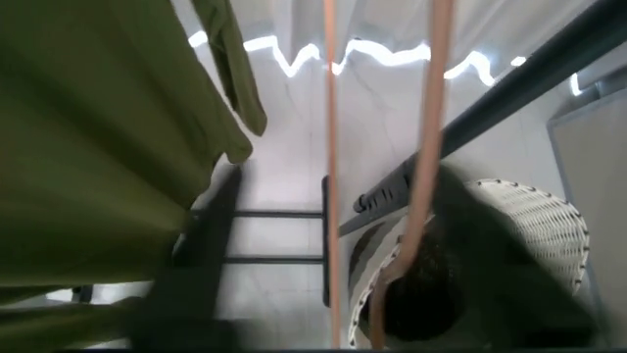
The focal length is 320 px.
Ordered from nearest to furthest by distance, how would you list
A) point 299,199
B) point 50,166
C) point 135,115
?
point 50,166 → point 135,115 → point 299,199

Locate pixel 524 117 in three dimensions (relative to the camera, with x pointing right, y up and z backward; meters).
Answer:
(0.848, 0.226, -1.246)

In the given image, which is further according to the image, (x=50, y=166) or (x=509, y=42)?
(x=509, y=42)

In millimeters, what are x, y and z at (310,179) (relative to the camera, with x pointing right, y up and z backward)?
(0, -18, -1076)

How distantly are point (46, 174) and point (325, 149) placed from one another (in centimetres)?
91.1

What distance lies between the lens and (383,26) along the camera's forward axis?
3.622 feet

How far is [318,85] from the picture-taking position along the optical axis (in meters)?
1.177

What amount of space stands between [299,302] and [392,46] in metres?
0.965

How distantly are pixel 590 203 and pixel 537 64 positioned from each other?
50.52 inches

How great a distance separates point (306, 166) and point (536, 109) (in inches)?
38.02

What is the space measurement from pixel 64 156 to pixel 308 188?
84.4 cm

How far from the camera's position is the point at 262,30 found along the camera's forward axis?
1.120 meters

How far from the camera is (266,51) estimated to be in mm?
1189

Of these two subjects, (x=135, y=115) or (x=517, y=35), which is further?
(x=517, y=35)

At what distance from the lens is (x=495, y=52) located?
117.6cm

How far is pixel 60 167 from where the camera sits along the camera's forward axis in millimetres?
247

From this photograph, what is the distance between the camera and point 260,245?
100.9 cm

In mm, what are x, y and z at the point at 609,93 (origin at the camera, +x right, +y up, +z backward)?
(1046, 281, -1094)

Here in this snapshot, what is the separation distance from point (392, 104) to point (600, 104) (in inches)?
27.75

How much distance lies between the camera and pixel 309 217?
3.393 ft

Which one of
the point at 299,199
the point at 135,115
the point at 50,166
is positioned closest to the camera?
the point at 50,166

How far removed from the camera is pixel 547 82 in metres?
0.165

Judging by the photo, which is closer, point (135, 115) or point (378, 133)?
point (135, 115)
